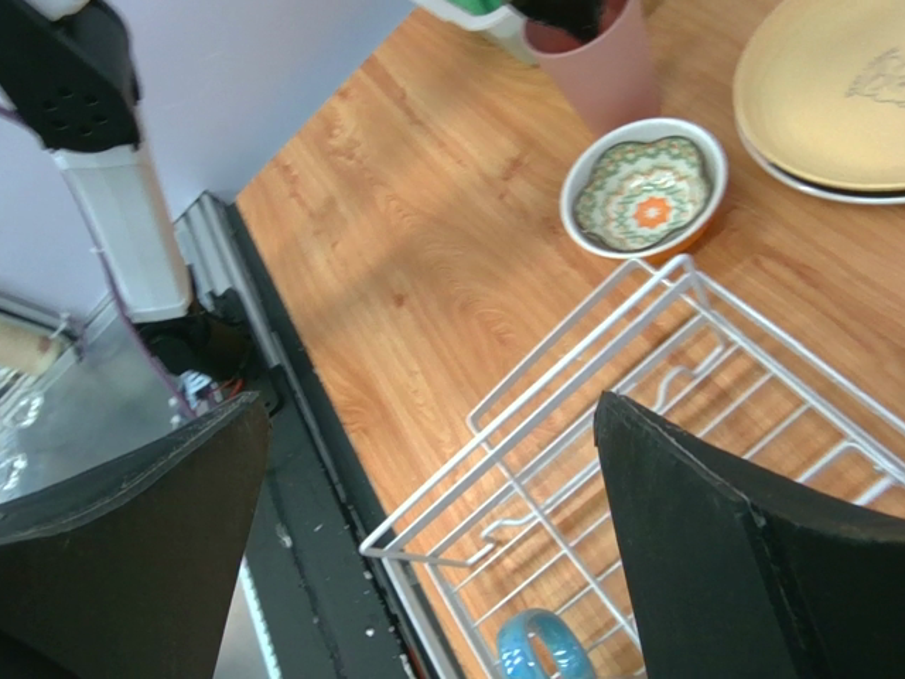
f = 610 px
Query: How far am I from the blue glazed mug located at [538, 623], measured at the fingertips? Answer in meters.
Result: 0.233
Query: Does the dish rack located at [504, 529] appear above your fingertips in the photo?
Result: no
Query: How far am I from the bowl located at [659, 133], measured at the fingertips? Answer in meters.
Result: 0.395
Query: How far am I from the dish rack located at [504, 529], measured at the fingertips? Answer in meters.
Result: 0.348
